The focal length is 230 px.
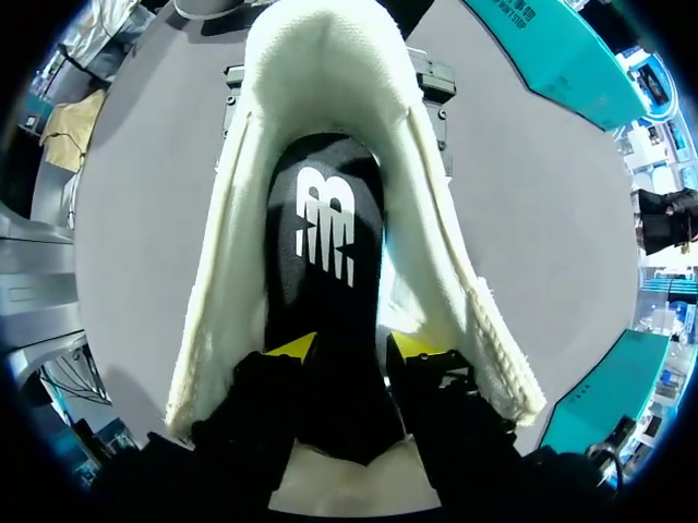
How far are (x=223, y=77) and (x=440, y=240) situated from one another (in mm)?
237

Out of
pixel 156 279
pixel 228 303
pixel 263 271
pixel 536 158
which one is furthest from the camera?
pixel 536 158

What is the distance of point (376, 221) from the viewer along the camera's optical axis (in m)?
0.111

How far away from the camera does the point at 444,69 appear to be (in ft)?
0.315

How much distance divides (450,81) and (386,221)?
0.310 ft

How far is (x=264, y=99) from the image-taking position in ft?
0.196

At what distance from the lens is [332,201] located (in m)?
0.110

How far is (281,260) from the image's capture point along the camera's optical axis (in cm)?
10.9

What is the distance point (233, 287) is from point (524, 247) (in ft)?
0.685

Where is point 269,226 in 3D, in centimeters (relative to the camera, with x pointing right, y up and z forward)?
(-4.1, 1.2, 10.8)

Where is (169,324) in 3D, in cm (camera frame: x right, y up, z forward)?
(-15.4, -6.1, 14.0)

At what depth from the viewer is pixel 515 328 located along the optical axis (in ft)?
0.517

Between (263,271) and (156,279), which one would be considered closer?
(263,271)

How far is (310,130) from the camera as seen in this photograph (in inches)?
3.93

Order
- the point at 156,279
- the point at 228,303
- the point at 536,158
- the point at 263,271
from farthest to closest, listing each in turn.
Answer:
the point at 536,158 → the point at 156,279 → the point at 263,271 → the point at 228,303

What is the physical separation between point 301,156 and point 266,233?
0.042 m

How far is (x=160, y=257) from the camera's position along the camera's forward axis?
141 millimetres

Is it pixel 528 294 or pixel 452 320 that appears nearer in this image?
pixel 452 320

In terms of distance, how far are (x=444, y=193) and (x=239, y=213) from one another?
0.064 m

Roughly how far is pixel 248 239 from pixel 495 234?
0.171 meters

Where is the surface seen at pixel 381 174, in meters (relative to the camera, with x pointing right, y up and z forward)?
(0.013, 0.037, 0.107)

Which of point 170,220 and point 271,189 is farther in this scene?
point 170,220

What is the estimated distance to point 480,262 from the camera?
0.514 ft
